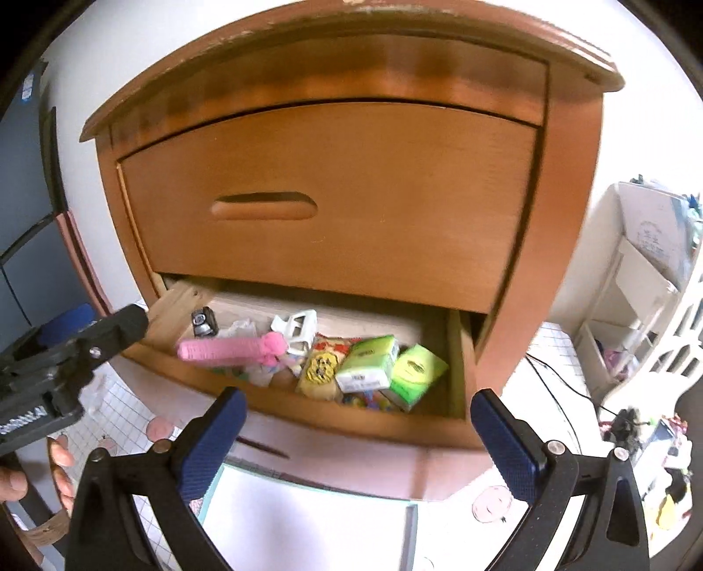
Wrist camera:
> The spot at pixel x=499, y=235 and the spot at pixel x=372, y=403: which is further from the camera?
I think the spot at pixel x=372, y=403.
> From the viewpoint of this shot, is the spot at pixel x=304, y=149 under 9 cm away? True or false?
False
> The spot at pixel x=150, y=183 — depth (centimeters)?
Around 19.5 cm.
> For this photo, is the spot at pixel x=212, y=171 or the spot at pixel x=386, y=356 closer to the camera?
The spot at pixel x=212, y=171 is in front.
